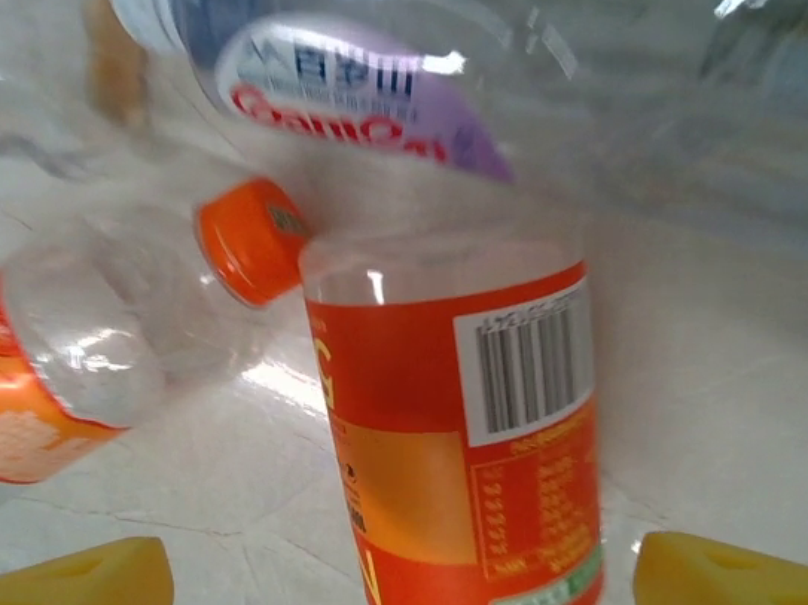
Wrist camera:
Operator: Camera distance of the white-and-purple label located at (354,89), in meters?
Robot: about 0.107 m
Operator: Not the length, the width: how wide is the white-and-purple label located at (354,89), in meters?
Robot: about 0.022 m
